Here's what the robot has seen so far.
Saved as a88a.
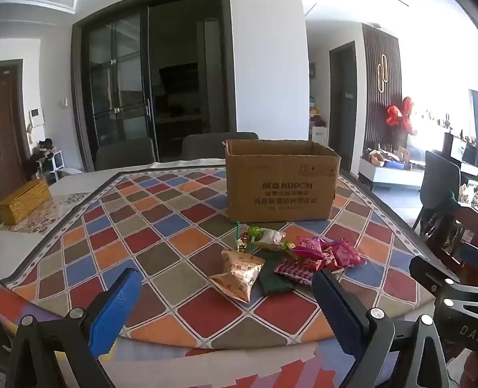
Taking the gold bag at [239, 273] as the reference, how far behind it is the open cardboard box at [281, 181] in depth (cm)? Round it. 13
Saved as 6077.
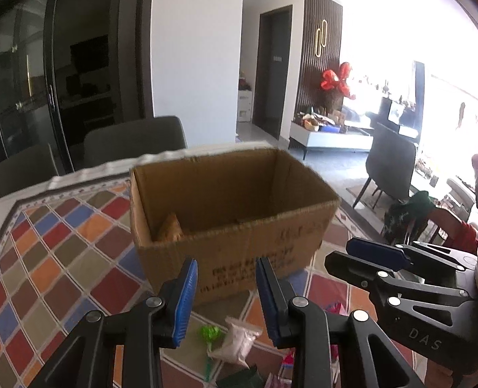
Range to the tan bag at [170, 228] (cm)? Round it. 29
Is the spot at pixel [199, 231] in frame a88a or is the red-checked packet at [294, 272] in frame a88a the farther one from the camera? spot at pixel [199, 231] in frame a88a
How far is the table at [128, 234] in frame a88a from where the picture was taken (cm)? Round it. 40
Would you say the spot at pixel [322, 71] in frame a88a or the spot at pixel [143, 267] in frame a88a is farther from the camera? spot at pixel [322, 71] in frame a88a
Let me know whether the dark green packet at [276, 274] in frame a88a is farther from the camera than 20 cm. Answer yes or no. yes
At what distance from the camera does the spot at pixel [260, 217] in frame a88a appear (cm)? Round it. 43
